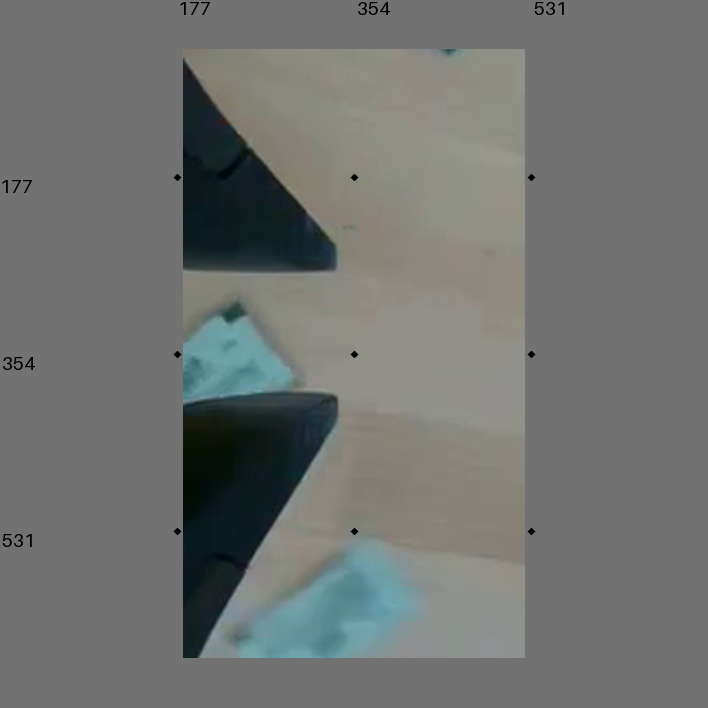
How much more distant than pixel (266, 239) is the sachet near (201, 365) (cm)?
15.2

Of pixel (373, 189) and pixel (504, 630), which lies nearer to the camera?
pixel (373, 189)

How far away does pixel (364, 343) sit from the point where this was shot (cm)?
23.5

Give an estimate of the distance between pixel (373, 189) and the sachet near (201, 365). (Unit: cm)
7.7

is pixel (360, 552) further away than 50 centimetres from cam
no

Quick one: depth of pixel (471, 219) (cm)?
22.6

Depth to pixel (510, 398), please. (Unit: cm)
24.7

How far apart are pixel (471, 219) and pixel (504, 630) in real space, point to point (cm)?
15.5

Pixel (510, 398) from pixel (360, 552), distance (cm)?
7.5

